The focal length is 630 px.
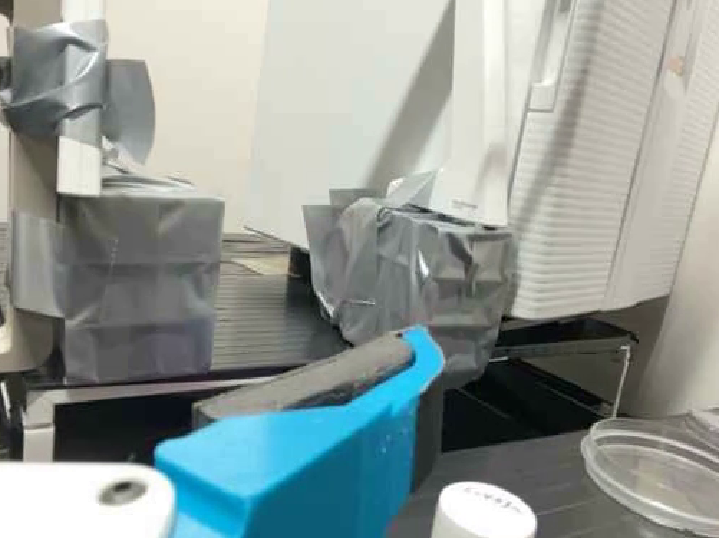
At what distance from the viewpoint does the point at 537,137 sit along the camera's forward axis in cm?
48.1

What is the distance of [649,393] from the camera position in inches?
29.71

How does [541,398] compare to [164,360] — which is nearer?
[164,360]

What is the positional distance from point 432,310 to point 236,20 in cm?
87.9

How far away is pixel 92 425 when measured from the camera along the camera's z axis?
0.38m

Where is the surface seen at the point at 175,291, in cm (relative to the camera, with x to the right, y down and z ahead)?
(-11.0, 1.4, 37.6)

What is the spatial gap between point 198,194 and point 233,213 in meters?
0.84

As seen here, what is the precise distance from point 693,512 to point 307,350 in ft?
0.88

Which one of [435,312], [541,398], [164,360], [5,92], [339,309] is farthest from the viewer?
[541,398]

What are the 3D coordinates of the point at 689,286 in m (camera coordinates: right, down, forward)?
(0.373, 0.019, 0.719)

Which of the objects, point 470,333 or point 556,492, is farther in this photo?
point 470,333

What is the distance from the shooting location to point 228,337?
479 millimetres

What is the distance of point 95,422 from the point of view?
1.261 feet

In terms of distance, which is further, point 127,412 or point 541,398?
point 541,398

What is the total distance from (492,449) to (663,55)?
0.38 m

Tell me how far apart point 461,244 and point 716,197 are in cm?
41.4

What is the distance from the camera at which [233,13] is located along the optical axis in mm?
1125

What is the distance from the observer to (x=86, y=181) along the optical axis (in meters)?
0.32

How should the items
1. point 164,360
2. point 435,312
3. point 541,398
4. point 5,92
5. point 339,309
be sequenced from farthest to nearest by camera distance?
point 541,398, point 339,309, point 435,312, point 164,360, point 5,92

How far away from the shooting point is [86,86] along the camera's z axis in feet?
1.03

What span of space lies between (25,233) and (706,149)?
26.31 inches

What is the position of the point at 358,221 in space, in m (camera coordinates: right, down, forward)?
(-0.001, -0.039, 0.513)

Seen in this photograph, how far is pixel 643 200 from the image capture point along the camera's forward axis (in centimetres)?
57.9
